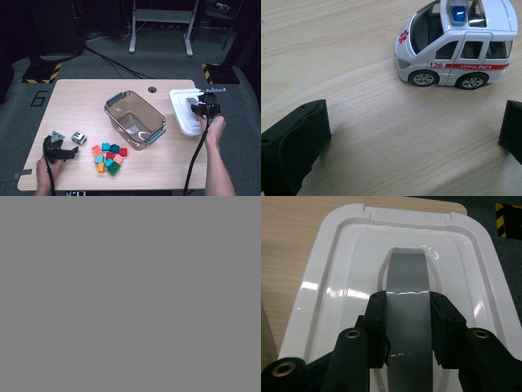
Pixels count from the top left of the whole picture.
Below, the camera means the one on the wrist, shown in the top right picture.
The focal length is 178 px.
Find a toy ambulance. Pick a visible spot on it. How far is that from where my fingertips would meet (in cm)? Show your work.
Where the fingertips would meet: at (413, 110), depth ≈ 11.4 cm
Toy ambulance: at (457, 43), depth ≈ 8.2 cm
Forward = object depth - fingertip depth = 8.2 - 11.4 = -3.2 cm
Right of the fingertips ≈ 1.8 cm
Down from the fingertips ≈ -3.3 cm
Total distance = √(forward² + right² + down²) = √((-3.2)² + 1.8² + (-3.3)²) = 4.9 cm
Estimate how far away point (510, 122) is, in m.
0.08
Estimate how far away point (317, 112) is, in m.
0.07
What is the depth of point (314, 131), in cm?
7.3
